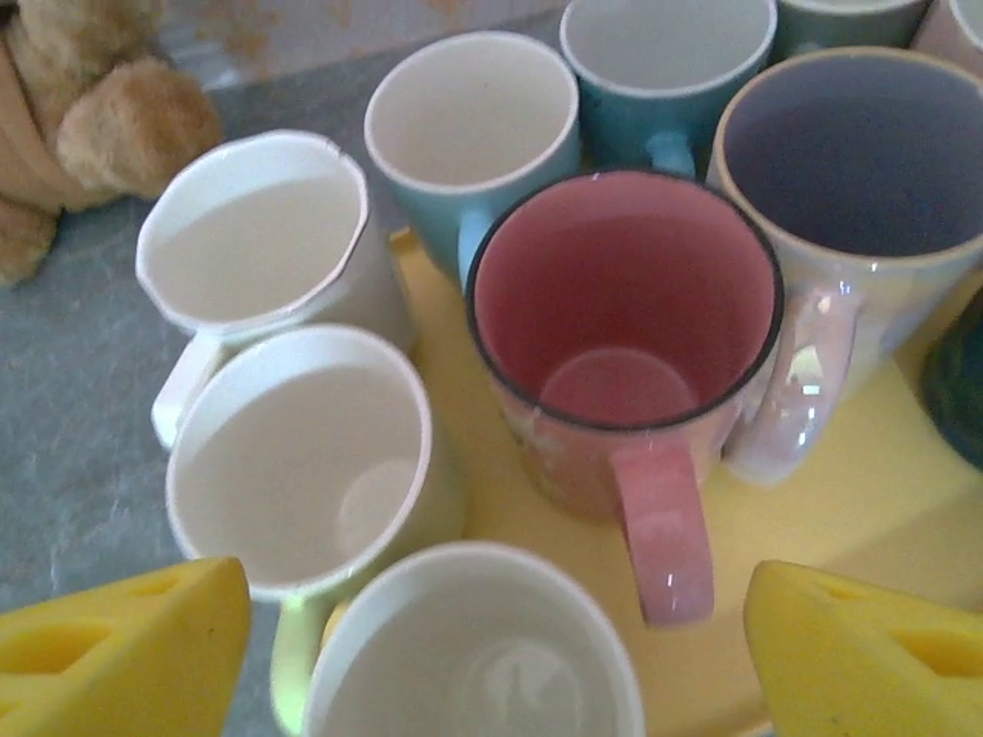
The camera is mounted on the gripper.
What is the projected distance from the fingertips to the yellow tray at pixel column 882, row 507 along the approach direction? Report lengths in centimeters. ~12.0 cm
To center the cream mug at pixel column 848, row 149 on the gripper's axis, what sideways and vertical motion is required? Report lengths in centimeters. right: 12.1 cm; up: 4.9 cm
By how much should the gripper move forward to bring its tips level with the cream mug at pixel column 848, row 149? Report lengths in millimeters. ~149 mm
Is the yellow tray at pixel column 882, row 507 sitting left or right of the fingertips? right
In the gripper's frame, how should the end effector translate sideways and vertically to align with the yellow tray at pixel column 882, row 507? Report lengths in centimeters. right: 15.3 cm; down: 8.3 cm
